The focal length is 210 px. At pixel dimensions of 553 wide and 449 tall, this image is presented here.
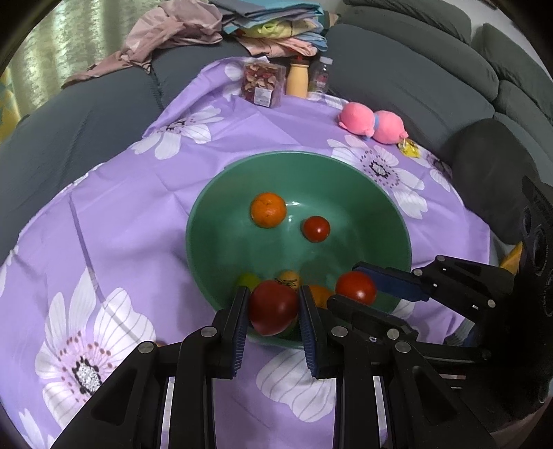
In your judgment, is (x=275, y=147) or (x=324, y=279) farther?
(x=275, y=147)

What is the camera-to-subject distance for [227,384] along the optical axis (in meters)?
0.159

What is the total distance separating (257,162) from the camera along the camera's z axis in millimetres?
225

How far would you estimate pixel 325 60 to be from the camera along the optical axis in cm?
46.9

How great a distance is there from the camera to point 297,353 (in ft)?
0.534

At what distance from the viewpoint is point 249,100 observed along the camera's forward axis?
1.550ft

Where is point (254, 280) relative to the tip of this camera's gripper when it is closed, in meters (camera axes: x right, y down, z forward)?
(-0.019, 0.006, 0.066)

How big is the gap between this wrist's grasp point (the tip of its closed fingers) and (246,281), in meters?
0.068

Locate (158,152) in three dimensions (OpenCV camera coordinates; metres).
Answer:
(-0.218, -0.158, 0.332)

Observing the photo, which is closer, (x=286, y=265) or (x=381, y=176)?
(x=286, y=265)

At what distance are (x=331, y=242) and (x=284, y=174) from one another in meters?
0.101

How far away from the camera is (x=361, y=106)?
0.409 m

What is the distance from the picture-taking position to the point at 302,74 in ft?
1.640

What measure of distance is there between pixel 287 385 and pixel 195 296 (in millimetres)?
113

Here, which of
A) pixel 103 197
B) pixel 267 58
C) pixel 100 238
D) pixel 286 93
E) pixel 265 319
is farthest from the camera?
pixel 286 93

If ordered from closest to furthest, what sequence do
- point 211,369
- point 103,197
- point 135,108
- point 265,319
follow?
1. point 211,369
2. point 265,319
3. point 103,197
4. point 135,108

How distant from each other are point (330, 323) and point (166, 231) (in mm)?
225

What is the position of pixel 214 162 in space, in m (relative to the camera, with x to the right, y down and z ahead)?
(-0.093, -0.114, 0.301)

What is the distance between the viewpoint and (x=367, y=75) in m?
0.466

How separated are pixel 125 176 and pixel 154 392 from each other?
1.223ft

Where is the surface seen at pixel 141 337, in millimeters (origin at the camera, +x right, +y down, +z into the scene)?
(-133, 99, 164)

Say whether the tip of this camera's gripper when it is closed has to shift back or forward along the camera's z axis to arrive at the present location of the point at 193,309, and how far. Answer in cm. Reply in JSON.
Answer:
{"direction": "forward", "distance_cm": 4.7}

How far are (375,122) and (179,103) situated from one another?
0.469 meters

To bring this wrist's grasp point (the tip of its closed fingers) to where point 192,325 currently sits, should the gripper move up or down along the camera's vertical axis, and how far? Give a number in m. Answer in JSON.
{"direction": "down", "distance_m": 0.046}

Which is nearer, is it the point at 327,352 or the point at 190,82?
the point at 327,352

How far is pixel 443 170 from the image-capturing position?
45.6cm

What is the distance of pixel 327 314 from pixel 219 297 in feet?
0.350
